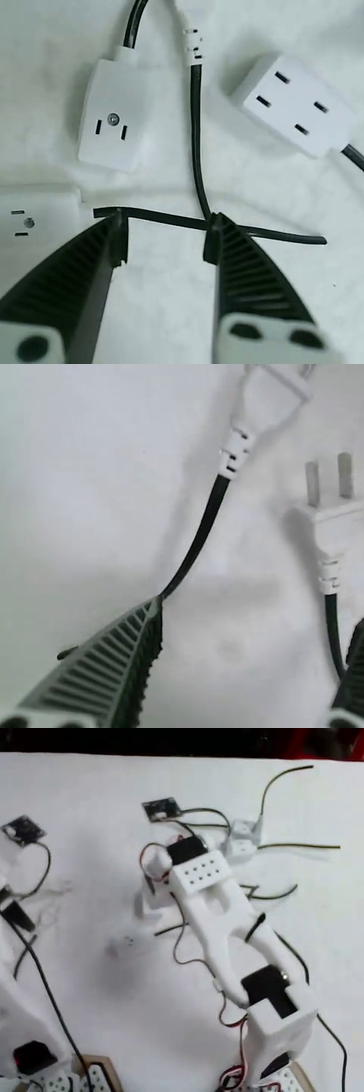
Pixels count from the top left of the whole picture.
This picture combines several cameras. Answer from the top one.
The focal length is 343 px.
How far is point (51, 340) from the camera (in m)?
0.073
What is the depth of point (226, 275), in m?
0.098
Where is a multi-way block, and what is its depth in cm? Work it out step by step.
Location: (292, 102)
Edges: (251, 71), (346, 145)
Size in the image = √((346 - 251)² + (145 - 71)²) = 120 px
True size ≈ 5.7 cm
Depth = focal length · true size / size in the image = 343 · 5.7 / 120 = 16.3 cm
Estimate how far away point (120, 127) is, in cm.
15.9
